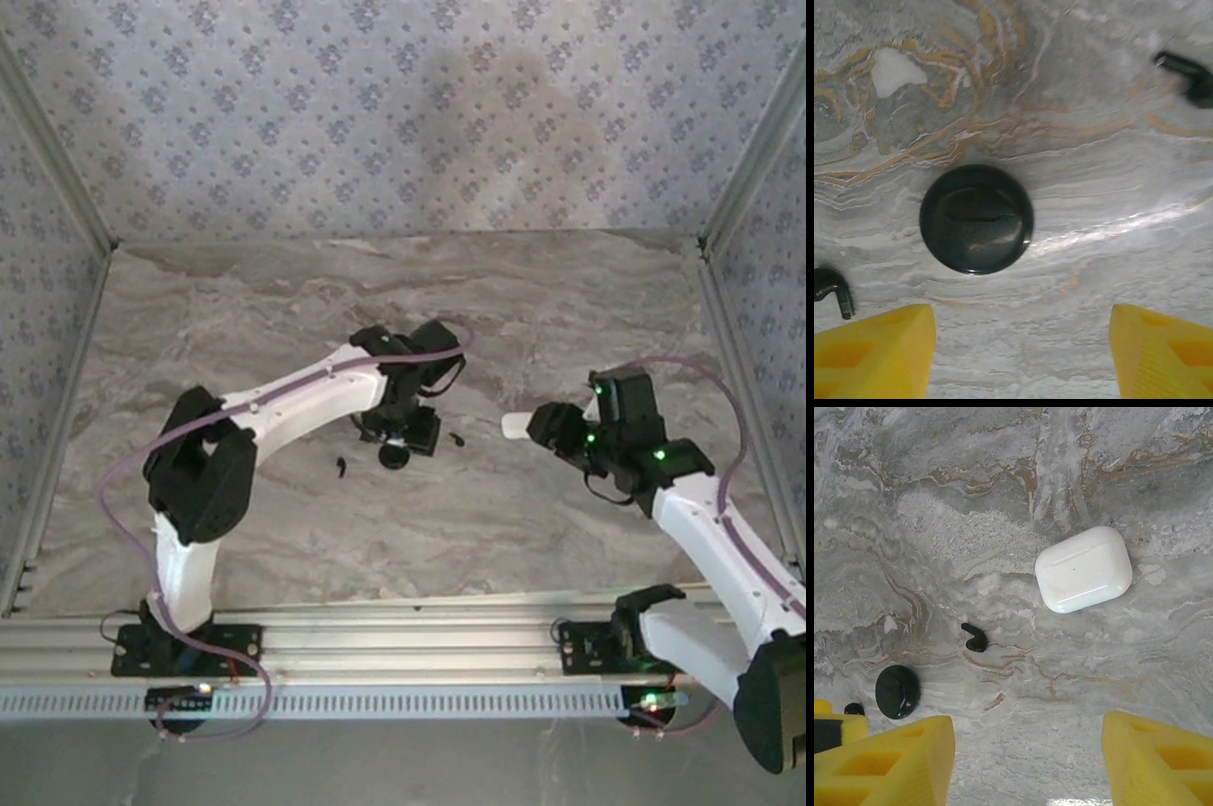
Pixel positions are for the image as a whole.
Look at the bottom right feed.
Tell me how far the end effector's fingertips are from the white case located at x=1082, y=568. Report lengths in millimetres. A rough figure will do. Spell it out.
One hundred twenty millimetres

